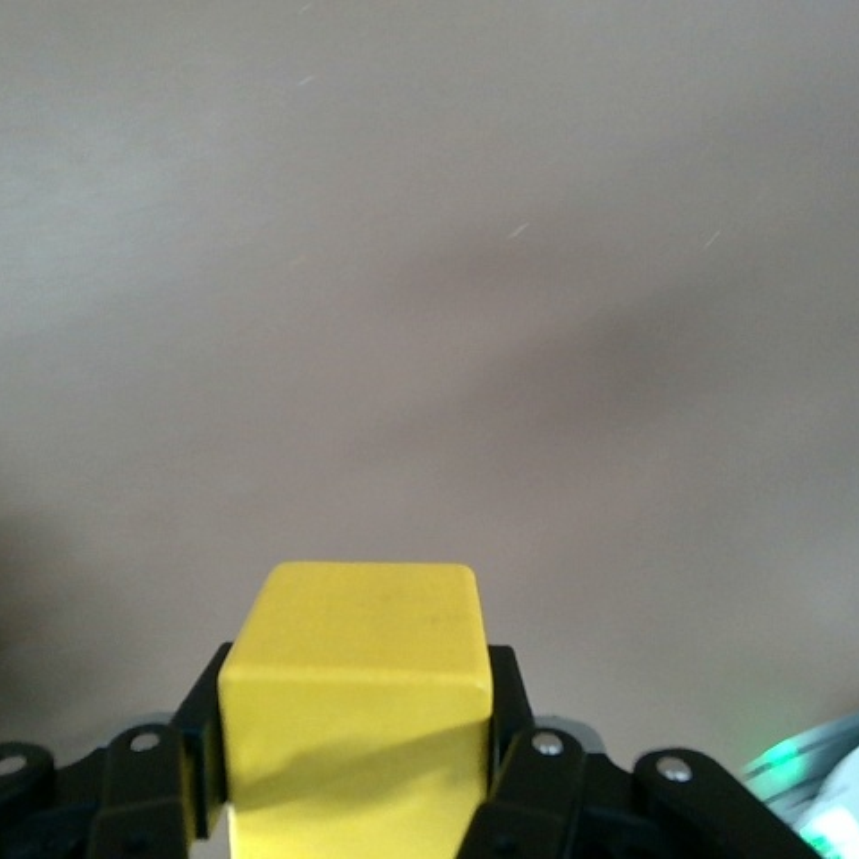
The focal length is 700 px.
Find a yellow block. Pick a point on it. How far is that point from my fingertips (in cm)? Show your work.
Where the fingertips would meet: at (370, 684), depth ≈ 16.4 cm
Yellow block: at (357, 688), depth ≈ 12.1 cm
Ahead = object depth - fingertip depth = 12.1 - 16.4 = -4.3 cm
Right of the fingertips ≈ 0.0 cm
Down from the fingertips ≈ -1.5 cm
Straight-line distance = sqrt(ahead^2 + right^2 + down^2) = sqrt((-4.3)^2 + 0.0^2 + (-1.5)^2) = 4.6 cm
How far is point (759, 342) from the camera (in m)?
0.451
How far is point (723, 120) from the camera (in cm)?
40.2
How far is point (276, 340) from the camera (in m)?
0.421
